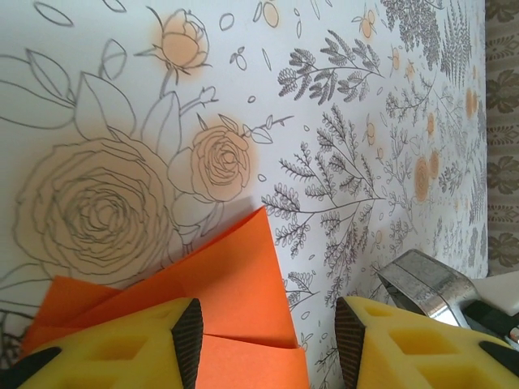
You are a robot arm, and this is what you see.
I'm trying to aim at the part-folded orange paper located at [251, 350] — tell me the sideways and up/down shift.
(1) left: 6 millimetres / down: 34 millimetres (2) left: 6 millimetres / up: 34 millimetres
1

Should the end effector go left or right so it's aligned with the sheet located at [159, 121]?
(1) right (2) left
2

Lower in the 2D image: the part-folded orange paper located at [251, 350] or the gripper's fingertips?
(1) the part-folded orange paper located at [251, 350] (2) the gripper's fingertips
1

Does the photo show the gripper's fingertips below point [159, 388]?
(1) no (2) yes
1

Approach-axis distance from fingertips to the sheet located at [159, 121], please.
22 millimetres.

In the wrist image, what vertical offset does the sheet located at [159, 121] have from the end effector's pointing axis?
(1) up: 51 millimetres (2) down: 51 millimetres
1

